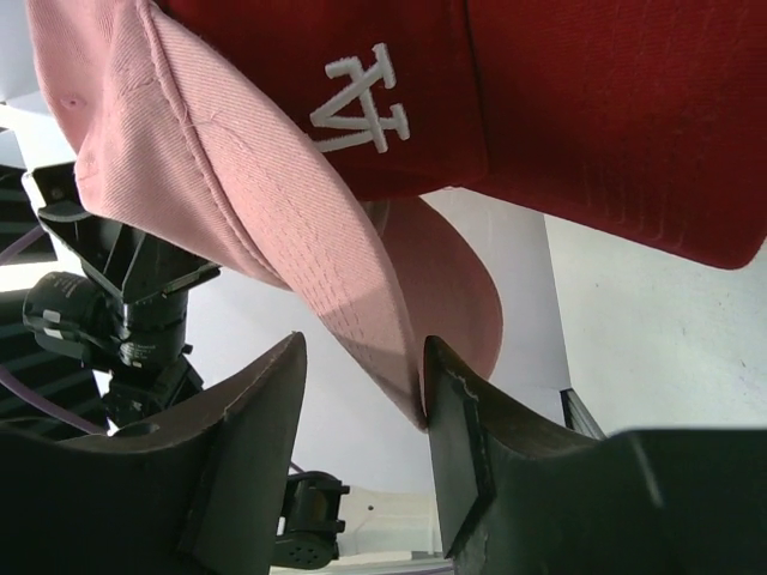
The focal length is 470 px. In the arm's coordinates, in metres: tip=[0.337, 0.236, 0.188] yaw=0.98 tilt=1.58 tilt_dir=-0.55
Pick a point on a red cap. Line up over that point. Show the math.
Red cap: pixel (611, 116)
Spot straight below the gripper: right of the picture
Error right in the picture ≈ -0.057 m
Error up in the picture ≈ -0.016 m
Picture right, in the arm's axes = (cos(yaw), sin(yaw)) = (cos(0.98), sin(0.98)) = (0.557, 0.830)
Picture up, in the arm's axes = (-sin(yaw), cos(yaw)) = (-0.830, 0.557)
Move = error right × picture right + error up × picture up = -0.057 × (0.557, 0.830) + (-0.016) × (-0.830, 0.557) = (-0.018, -0.056) m
New position = tip + move = (0.337, 0.236) + (-0.018, -0.056) = (0.319, 0.180) m
Length of the move = √((-0.018)² + (-0.056)²) = 0.059 m
Already lined up (within 0.02 m)? 0.059 ≥ 0.02, so no
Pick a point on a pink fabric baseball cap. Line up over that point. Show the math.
Pink fabric baseball cap: pixel (189, 158)
Spot straight below the gripper: right of the picture
Error right in the picture ≈ -0.060 m
Error up in the picture ≈ -0.028 m
Picture right, in the arm's axes = (cos(yaw), sin(yaw)) = (cos(0.98), sin(0.98)) = (0.557, 0.830)
Picture up, in the arm's axes = (-sin(yaw), cos(yaw)) = (-0.830, 0.557)
Move = error right × picture right + error up × picture up = -0.060 × (0.557, 0.830) + (-0.028) × (-0.830, 0.557) = (-0.010, -0.065) m
New position = tip + move = (0.337, 0.236) + (-0.010, -0.065) = (0.327, 0.171) m
Length of the move = √((-0.010)² + (-0.065)²) = 0.066 m
Already lined up (within 0.02 m)? 0.066 ≥ 0.02, so no
